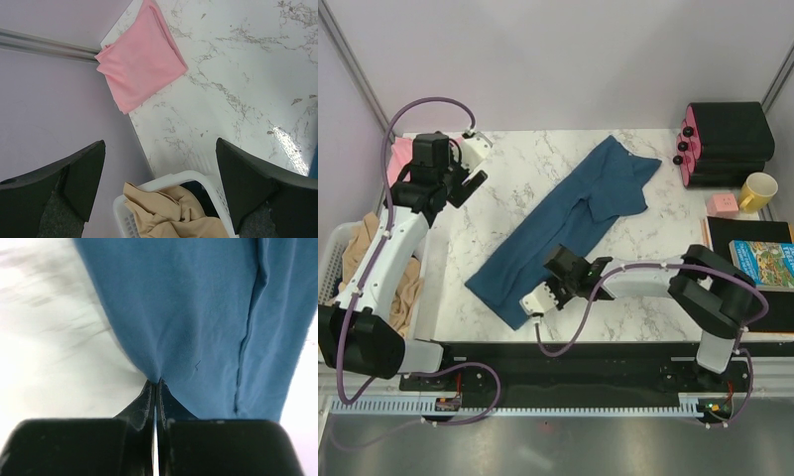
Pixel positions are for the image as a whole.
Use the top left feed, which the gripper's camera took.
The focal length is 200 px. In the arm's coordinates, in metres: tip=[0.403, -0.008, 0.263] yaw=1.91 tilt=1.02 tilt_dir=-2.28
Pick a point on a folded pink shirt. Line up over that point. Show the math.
Folded pink shirt: pixel (141, 59)
Where the gripper would land: (250, 123)
Error right in the picture ~ -0.229 m
Error up in the picture ~ 0.142 m
Picture right, in the arm's axes = (cos(yaw), sin(yaw)) = (cos(1.91), sin(1.91)) = (-0.333, 0.943)
Picture up, in the arm's axes = (-sin(yaw), cos(yaw)) = (-0.943, -0.333)
Move = error right * picture right + error up * picture up = -0.229 * (-0.333, 0.943) + 0.142 * (-0.943, -0.333) = (-0.058, -0.263) m
Target = tip + move = (0.403, -0.008) + (-0.058, -0.263) = (0.345, -0.271) m
Length of the move = sqrt((-0.058)**2 + (-0.263)**2) = 0.269 m
Already lined up (within 0.02 m)? 0.269 >= 0.02, so no
